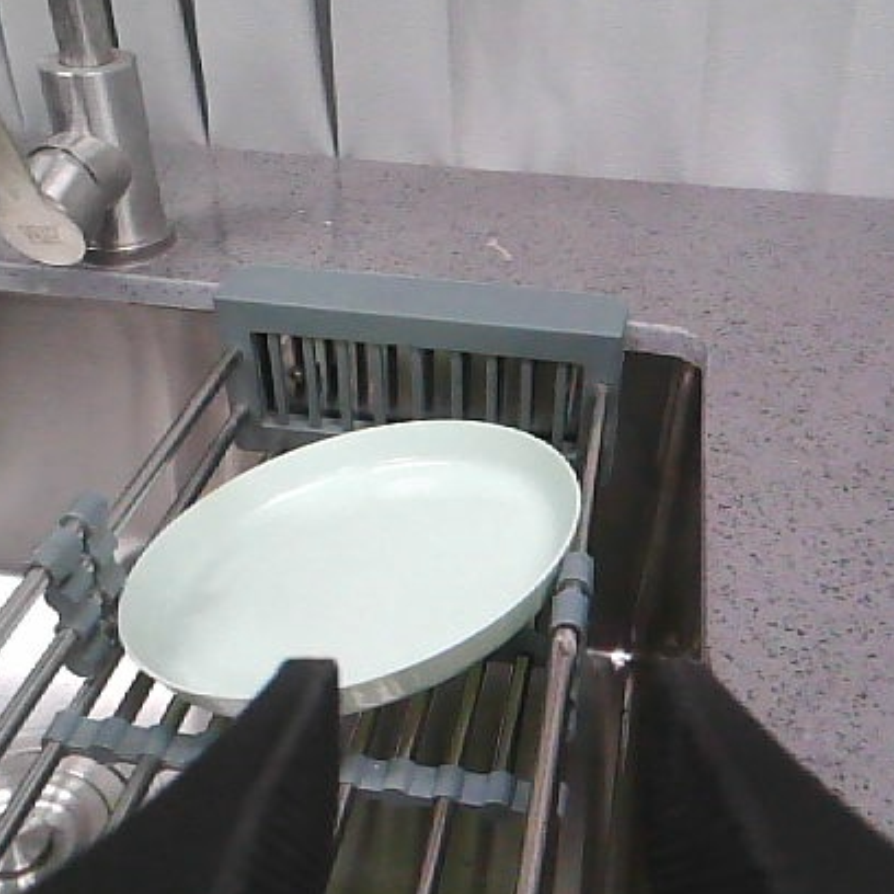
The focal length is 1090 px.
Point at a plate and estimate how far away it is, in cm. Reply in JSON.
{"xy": [391, 551], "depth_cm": 44.8}
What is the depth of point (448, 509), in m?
0.465
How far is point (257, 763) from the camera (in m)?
0.090
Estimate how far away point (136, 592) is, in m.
0.419
